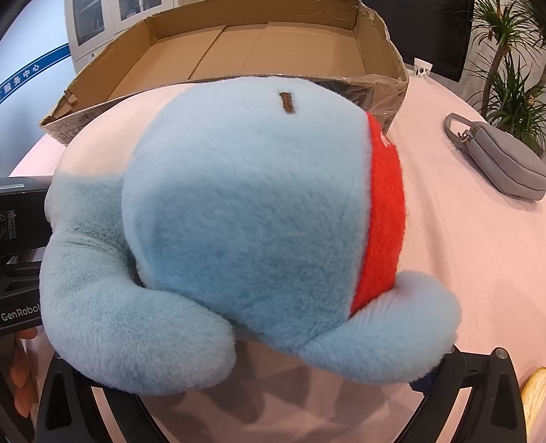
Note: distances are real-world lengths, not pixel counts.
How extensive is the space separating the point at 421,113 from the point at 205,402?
0.459 meters

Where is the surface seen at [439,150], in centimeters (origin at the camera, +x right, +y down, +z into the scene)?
(21.0, -9.4, 21.9)

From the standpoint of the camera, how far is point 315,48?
0.905 feet

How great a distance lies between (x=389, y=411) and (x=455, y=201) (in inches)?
7.33

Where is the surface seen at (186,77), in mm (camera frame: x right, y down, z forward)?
(-127, -211, 262)

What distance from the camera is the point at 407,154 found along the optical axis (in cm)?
20.4

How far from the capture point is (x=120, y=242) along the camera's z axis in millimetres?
63

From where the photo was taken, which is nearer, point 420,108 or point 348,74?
point 348,74

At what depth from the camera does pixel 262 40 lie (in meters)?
0.289

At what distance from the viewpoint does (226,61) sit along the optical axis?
10.66 inches

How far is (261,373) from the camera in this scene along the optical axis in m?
0.092

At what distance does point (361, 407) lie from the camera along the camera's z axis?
0.076 m

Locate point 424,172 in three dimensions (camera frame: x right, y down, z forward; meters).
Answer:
(0.152, -0.052, 0.186)

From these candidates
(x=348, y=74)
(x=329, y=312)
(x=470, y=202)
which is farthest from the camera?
(x=348, y=74)

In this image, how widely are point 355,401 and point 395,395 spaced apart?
23mm

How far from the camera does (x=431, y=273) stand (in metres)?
0.120

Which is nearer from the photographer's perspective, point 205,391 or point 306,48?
point 205,391

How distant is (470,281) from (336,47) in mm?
374

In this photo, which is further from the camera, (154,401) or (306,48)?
(306,48)

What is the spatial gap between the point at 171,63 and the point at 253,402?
44.2 cm

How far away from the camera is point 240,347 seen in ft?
0.328

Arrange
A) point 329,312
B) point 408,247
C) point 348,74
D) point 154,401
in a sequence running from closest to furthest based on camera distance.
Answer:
point 329,312 < point 154,401 < point 408,247 < point 348,74

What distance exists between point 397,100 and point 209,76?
9.68 inches
